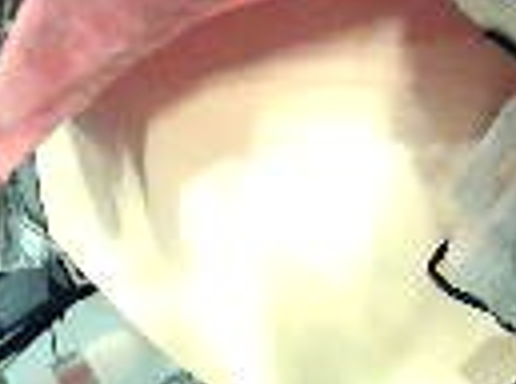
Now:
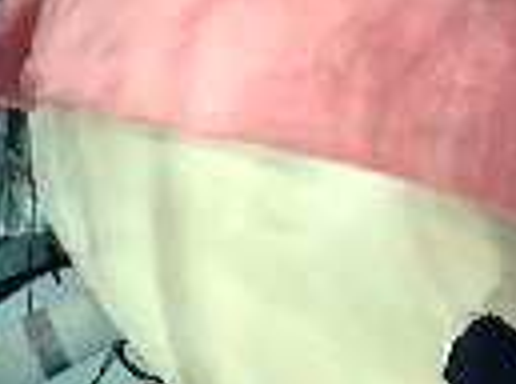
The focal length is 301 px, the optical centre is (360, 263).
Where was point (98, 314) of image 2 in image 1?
[140, 343]
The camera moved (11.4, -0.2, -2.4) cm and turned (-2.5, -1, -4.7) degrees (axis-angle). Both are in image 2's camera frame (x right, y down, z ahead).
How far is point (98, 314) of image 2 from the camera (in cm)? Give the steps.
In image 1: (140, 343)
Lens distortion: too large to triangulate
Depth by eye ≈ 34.7 cm
